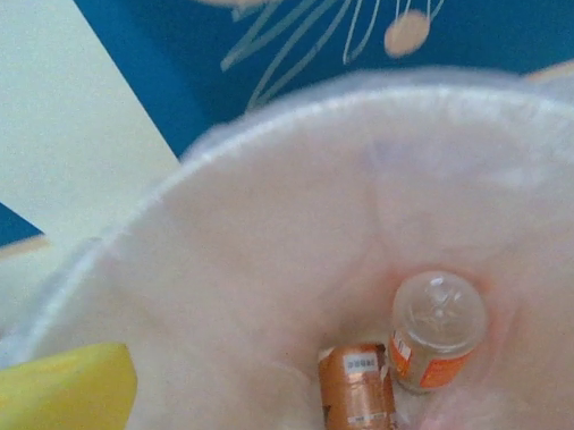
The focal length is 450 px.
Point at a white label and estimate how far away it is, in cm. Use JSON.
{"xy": [355, 362], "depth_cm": 34.9}
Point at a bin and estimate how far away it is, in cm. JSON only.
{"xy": [559, 193], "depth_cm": 18.1}
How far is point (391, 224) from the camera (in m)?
0.242
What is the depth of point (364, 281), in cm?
29.9
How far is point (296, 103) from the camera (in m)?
0.182
